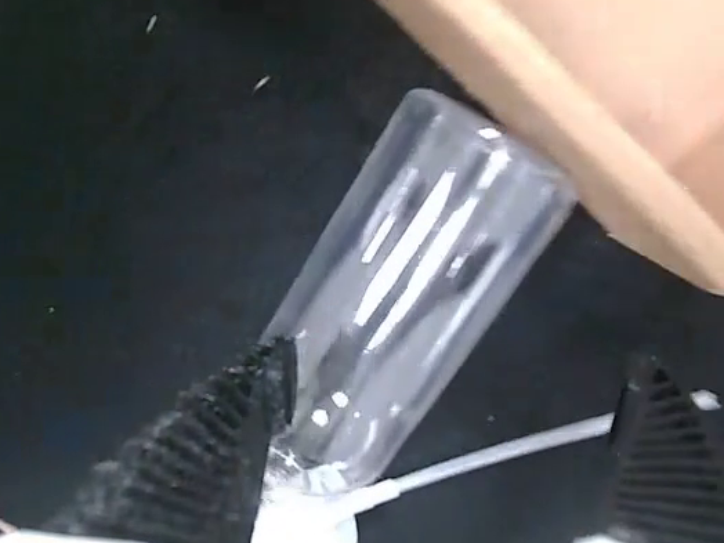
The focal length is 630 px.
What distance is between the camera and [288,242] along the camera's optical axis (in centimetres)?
15.8

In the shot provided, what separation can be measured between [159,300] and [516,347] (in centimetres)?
9.5

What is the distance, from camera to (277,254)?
0.159 meters

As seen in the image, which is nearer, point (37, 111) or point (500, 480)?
point (37, 111)

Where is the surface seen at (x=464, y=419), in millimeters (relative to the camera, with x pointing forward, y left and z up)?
(175, -28, -41)

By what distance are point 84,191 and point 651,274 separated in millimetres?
144

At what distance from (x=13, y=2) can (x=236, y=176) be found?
0.063 m

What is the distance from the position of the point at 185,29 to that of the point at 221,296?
0.065m

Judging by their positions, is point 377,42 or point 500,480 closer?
point 377,42

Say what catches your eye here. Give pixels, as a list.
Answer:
- cardboard box [572,84]

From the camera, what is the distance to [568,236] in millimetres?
159

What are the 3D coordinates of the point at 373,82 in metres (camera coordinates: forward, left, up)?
(0.148, -0.003, 0.045)

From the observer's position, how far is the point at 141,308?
6.41 inches

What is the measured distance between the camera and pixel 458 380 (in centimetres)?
17.1

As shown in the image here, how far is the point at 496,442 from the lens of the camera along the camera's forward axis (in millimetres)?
177

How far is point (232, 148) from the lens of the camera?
0.152 metres

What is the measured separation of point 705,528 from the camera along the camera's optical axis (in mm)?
80
